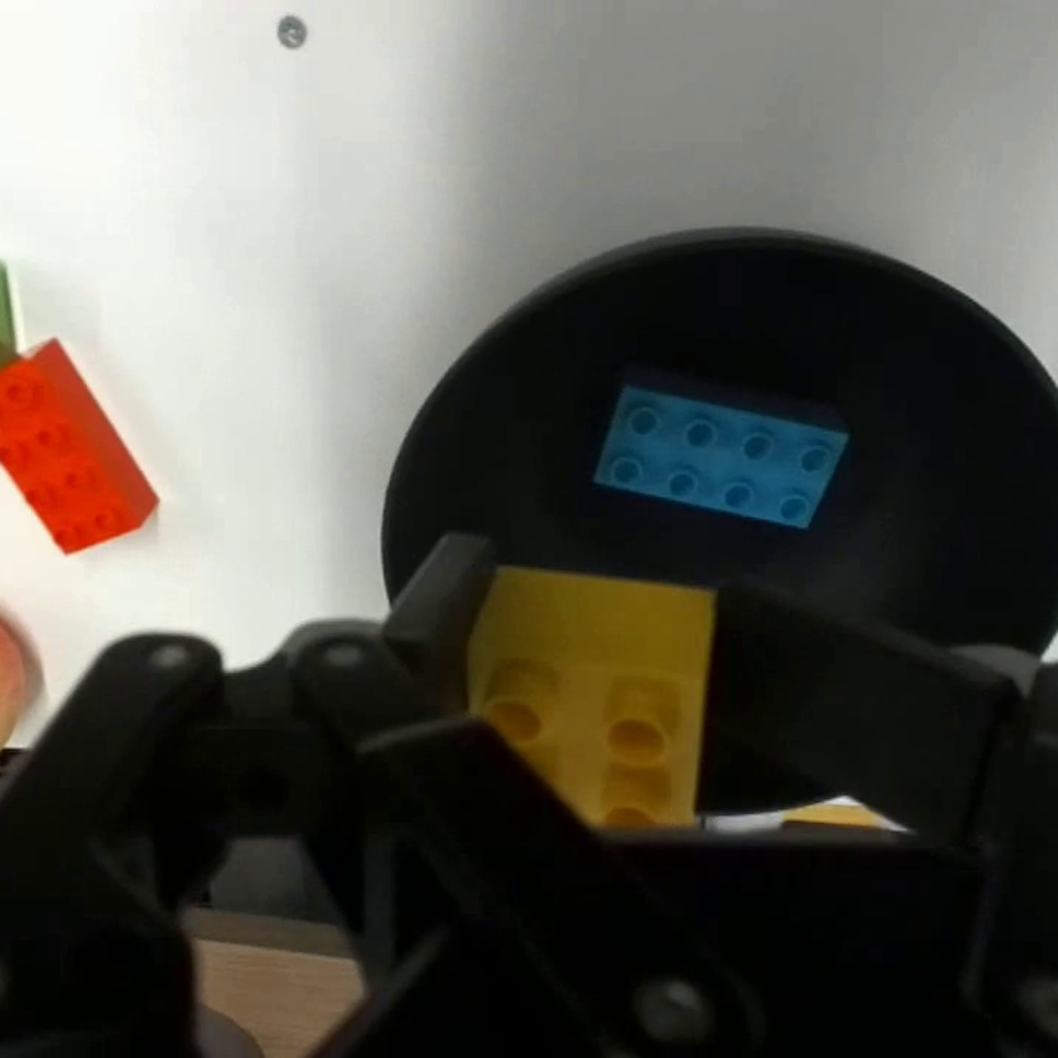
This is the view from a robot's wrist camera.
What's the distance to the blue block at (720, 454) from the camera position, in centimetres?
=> Maybe 29.6 cm.
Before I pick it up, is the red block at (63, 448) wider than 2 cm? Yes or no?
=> Yes.
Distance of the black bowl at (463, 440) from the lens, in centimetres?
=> Depth: 30.4 cm.
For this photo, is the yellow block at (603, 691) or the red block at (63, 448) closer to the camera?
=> Going with the yellow block.
